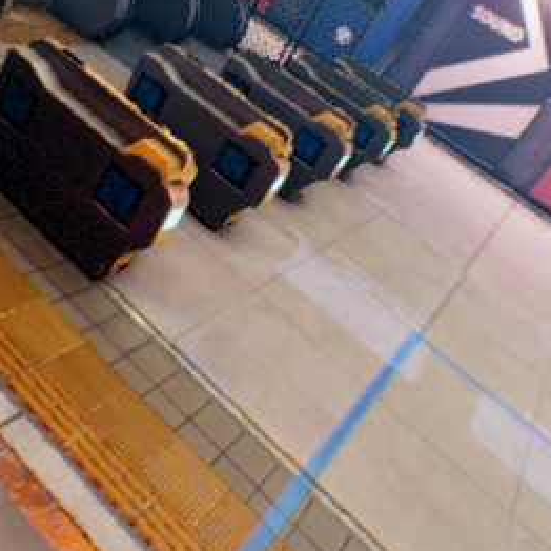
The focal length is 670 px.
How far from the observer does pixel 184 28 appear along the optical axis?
11352 mm

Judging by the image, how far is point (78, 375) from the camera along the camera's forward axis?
498 centimetres

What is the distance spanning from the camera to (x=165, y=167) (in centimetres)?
522

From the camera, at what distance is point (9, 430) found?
4.35 metres

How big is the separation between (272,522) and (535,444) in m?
3.85

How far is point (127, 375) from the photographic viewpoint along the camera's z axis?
5248 mm

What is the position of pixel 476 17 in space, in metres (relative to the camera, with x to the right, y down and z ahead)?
(4.70, -6.09, 15.26)

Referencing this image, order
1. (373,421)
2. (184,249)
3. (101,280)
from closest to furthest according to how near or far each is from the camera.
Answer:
(101,280) < (373,421) < (184,249)

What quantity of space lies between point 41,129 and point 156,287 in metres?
1.76

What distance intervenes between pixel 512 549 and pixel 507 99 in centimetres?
1183

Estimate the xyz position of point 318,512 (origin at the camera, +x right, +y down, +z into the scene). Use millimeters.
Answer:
(291, 1645, 5300)

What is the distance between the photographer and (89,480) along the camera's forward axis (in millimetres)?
4418

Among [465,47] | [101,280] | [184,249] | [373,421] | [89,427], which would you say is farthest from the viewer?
[465,47]

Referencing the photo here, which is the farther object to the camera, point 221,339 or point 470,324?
point 470,324

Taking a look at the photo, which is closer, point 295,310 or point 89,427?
point 89,427

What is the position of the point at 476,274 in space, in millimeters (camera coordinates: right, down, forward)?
(3087, -119, 10836)

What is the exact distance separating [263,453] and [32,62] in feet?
12.3

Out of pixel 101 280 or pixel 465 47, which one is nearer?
pixel 101 280

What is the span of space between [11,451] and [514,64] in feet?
47.1

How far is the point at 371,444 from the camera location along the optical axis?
243 inches

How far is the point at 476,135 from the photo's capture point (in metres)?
16.1

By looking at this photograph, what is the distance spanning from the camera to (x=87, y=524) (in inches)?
165

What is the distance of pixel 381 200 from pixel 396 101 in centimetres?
227
